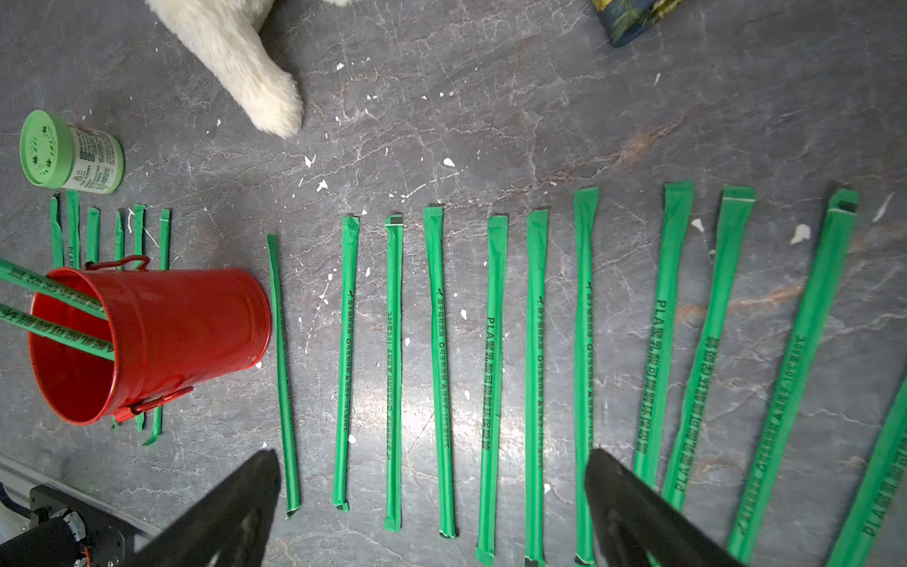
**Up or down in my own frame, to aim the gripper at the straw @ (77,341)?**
down

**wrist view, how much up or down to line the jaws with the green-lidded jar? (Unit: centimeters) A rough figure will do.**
up: 5

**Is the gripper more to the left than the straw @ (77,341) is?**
no

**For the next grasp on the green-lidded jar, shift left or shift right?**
left

